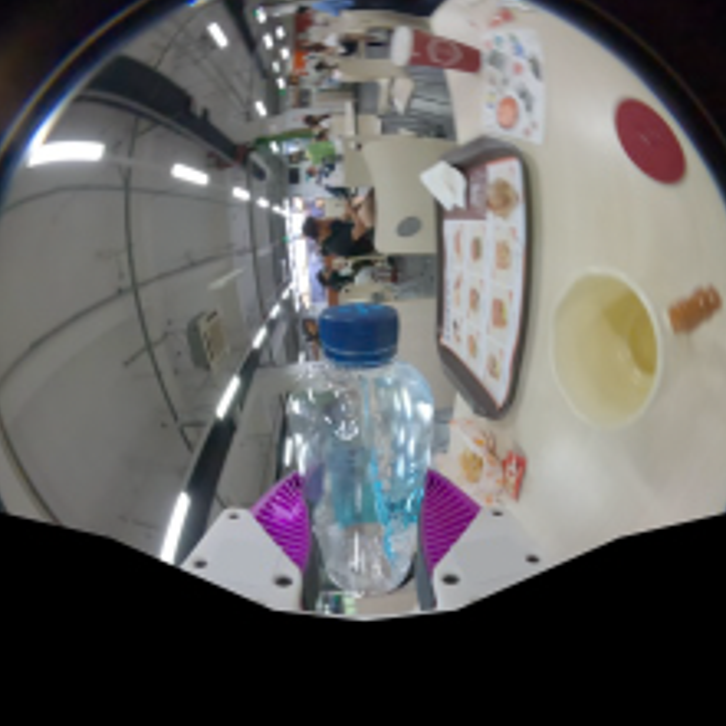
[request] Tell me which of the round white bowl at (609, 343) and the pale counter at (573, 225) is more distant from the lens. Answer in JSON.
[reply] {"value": "pale counter"}
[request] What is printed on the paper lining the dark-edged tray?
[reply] It has a grid of small food pictures on a white background.
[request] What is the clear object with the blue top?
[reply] A plastic bottle
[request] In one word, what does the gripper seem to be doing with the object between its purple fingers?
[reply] Grasping
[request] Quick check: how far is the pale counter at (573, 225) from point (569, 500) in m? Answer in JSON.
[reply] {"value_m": 0.30}
